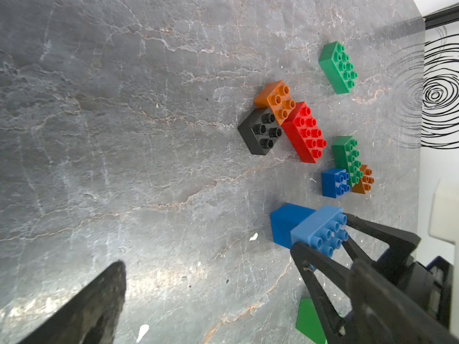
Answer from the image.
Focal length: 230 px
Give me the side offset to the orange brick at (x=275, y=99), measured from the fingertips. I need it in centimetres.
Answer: 4.0cm right
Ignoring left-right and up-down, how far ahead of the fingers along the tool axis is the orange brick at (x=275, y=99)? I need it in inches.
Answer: about 6.2in
